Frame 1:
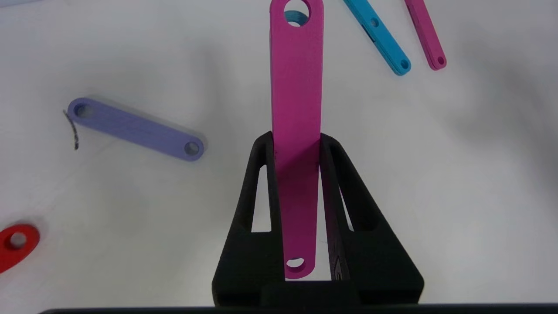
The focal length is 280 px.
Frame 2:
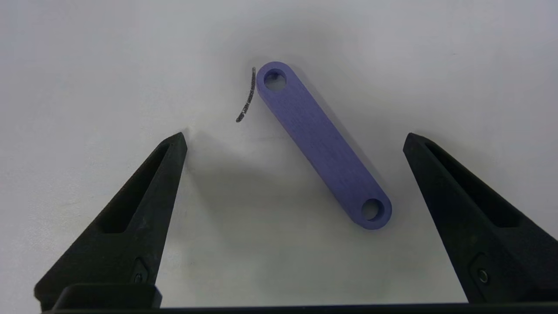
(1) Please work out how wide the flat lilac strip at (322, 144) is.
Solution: 2 centimetres.
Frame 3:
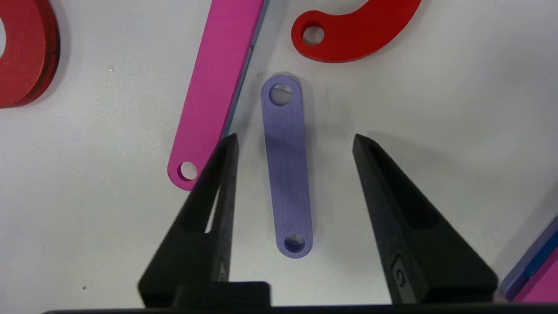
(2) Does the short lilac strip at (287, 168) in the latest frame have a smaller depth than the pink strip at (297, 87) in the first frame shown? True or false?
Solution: False.
